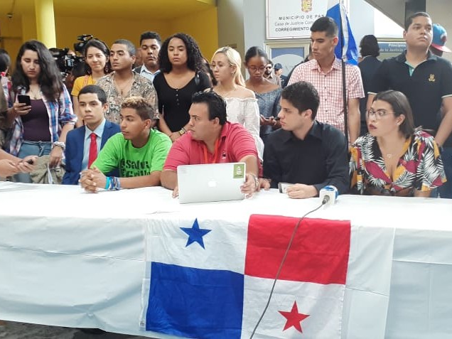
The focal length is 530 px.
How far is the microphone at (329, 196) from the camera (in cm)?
228.1
